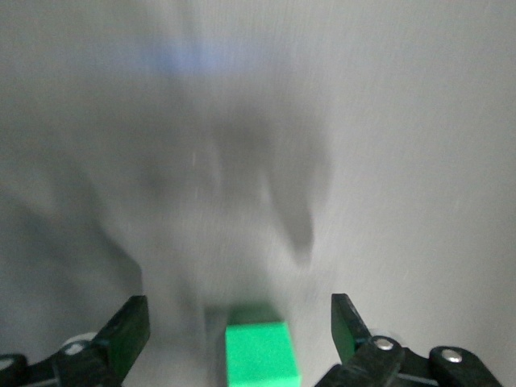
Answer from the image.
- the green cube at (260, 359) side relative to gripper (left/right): right
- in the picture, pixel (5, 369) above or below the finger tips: below
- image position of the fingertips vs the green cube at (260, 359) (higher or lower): higher
